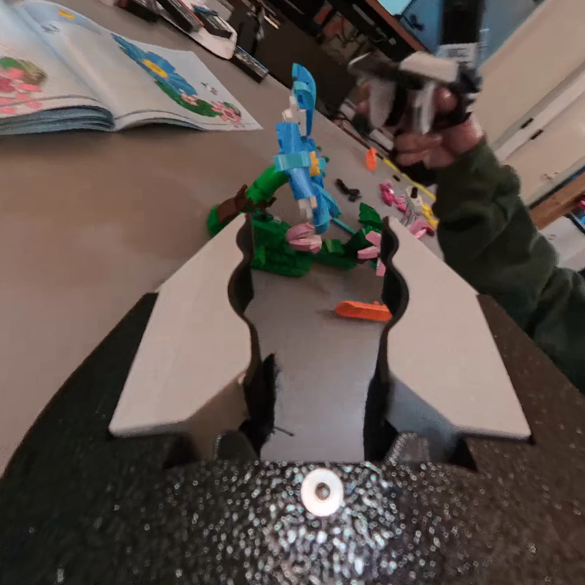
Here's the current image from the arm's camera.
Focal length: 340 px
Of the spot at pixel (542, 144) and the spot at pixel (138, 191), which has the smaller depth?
the spot at pixel (138, 191)
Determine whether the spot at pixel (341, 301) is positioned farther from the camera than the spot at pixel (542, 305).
no
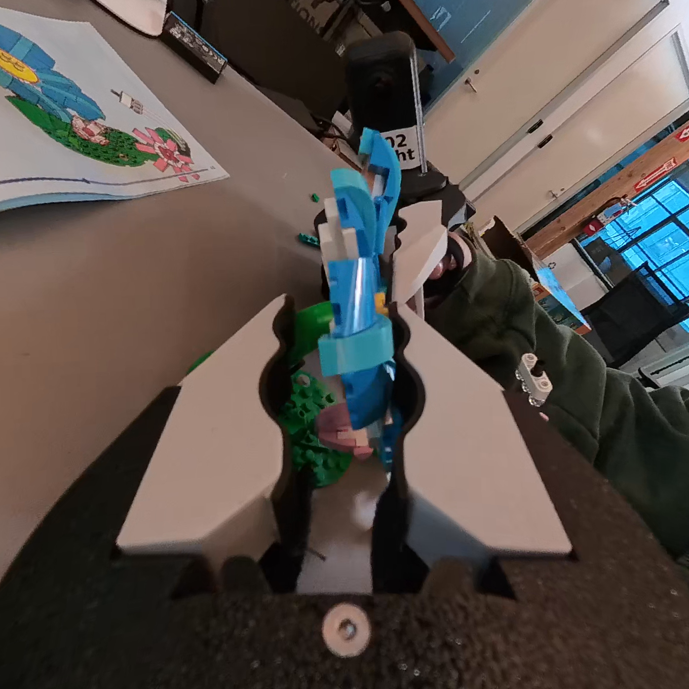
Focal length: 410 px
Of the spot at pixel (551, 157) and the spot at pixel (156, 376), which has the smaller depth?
the spot at pixel (156, 376)
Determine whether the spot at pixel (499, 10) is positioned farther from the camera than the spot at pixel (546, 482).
yes
